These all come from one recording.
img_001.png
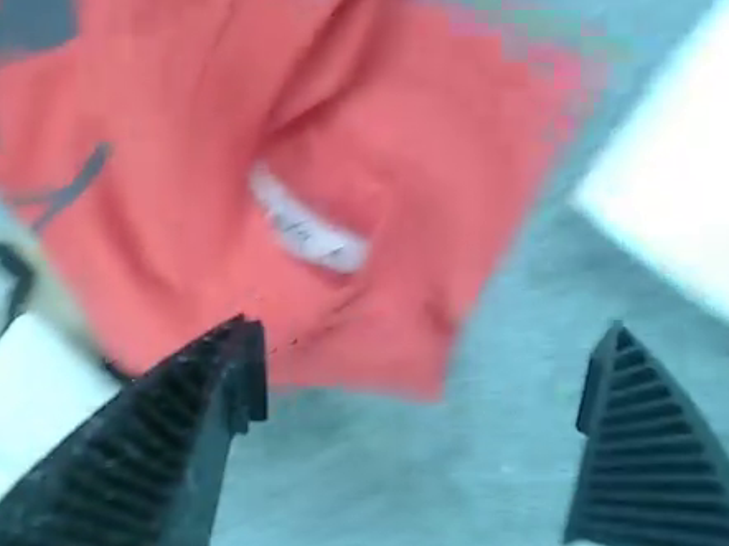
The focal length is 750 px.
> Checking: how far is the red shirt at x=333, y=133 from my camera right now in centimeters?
19.8 centimeters
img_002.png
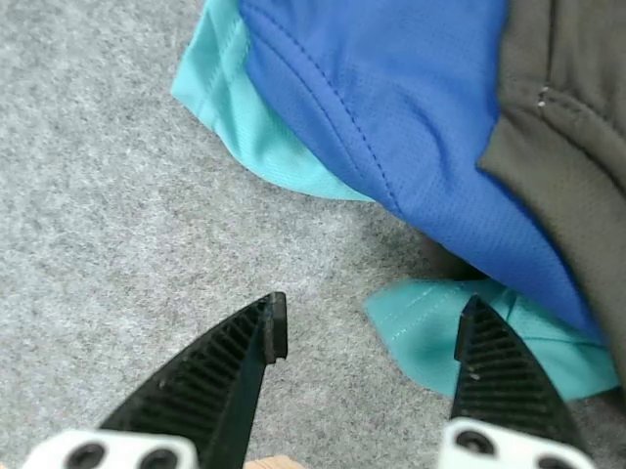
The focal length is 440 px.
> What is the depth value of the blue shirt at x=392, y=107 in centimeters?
12.4 centimeters
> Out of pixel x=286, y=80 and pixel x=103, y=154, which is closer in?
pixel x=286, y=80
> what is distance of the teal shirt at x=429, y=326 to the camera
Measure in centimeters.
14.8 centimeters
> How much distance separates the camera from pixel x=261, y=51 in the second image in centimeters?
14.0 centimeters
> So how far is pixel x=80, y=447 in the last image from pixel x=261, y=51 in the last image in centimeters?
11.6 centimeters
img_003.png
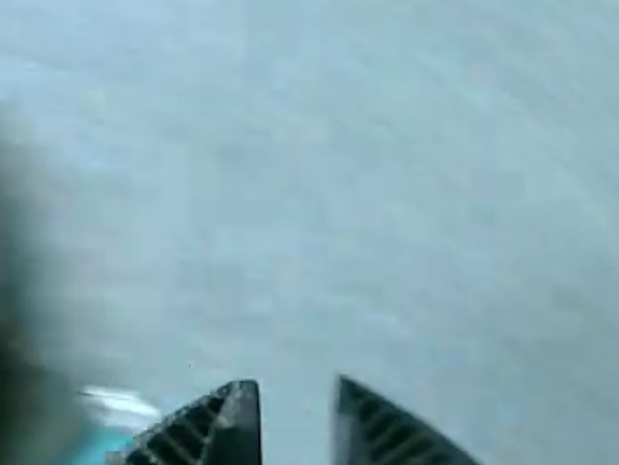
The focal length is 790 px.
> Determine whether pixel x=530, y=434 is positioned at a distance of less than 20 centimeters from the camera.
no
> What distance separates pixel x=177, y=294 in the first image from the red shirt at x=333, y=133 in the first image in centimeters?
7.0 centimeters
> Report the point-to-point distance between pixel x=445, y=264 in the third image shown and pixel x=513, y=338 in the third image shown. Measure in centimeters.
3.6 centimeters
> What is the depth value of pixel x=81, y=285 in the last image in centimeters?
27.6 centimeters
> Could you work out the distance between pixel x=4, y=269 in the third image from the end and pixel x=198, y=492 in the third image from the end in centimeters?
14.7 centimeters
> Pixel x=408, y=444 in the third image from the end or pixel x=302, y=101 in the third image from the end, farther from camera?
pixel x=408, y=444 in the third image from the end
